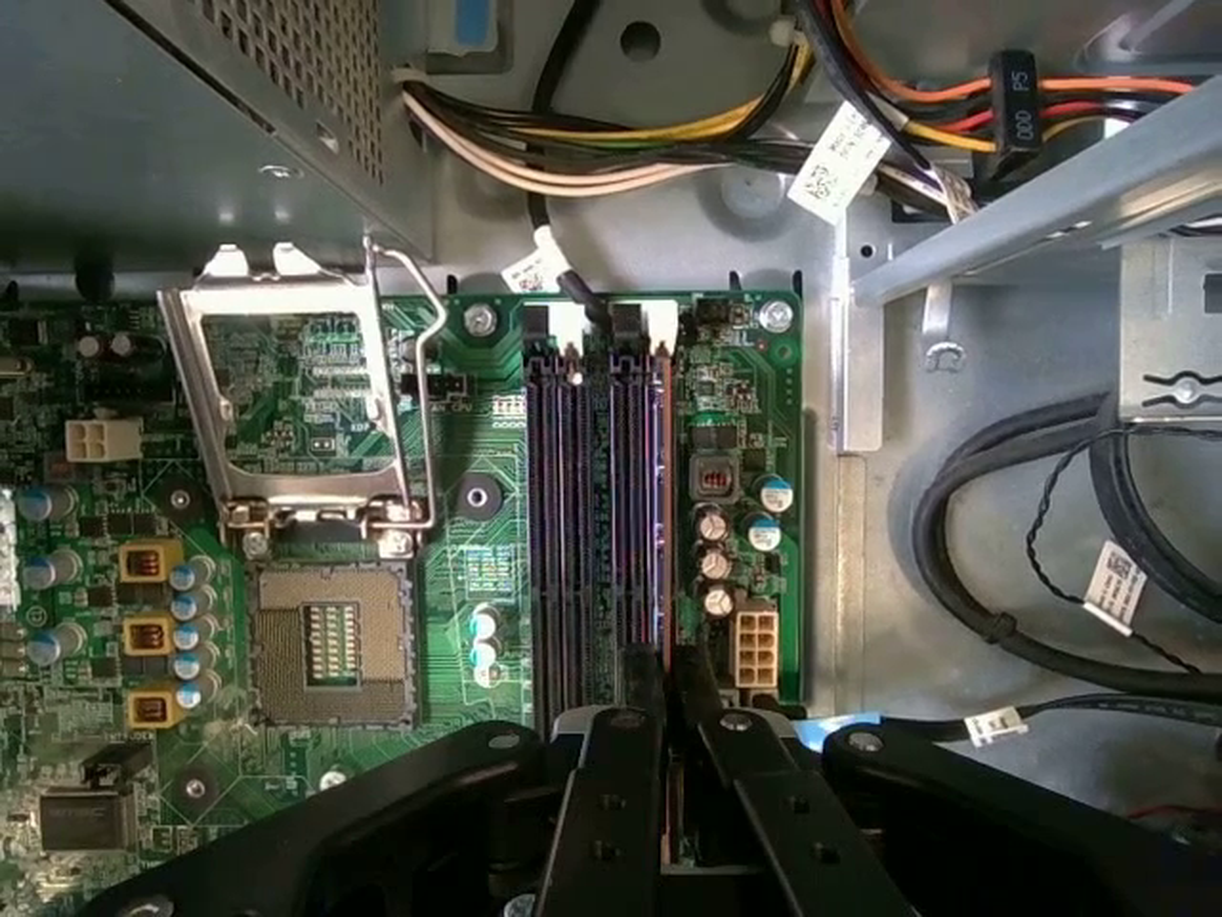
Q1. Would a person facing the camera need to reach to their left to get the open CPU socket?
(1) yes (2) no
A1. 2

Q2. To centre the open CPU socket in the next shot, should the wrist yaw right or left?
(1) right (2) left
A2. 2

